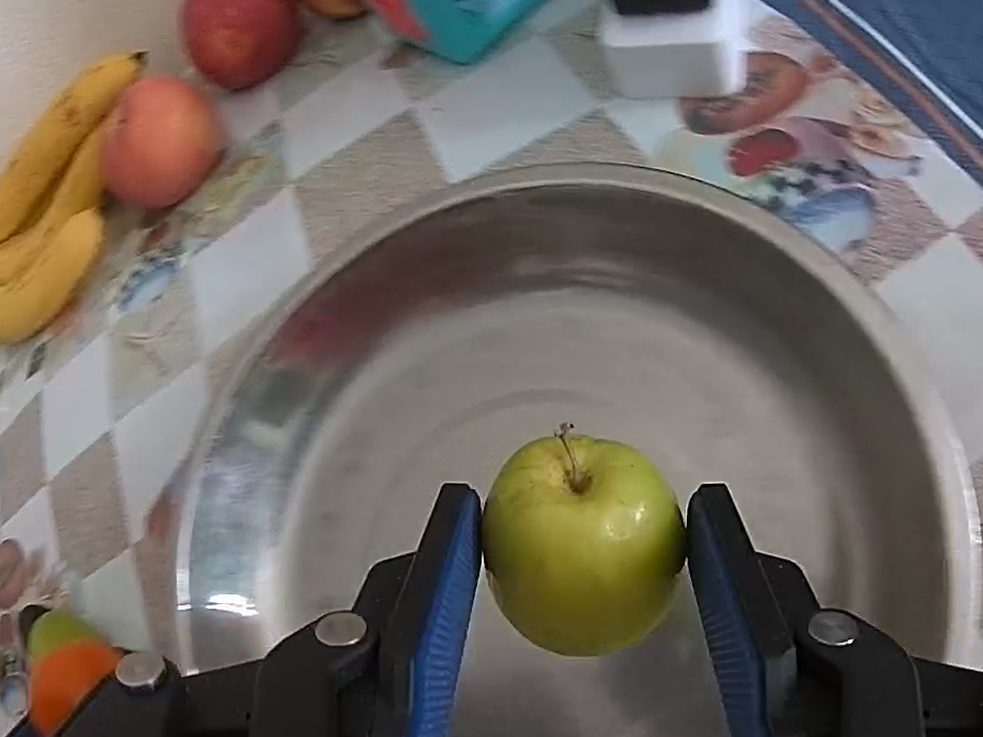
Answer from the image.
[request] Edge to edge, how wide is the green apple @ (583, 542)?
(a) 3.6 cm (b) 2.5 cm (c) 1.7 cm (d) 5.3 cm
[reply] a
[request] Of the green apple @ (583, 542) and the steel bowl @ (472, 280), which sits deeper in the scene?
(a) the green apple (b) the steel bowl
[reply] b
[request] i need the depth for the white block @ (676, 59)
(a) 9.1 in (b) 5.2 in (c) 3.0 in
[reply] a
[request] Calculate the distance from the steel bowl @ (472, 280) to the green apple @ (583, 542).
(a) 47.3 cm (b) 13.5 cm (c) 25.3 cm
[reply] b
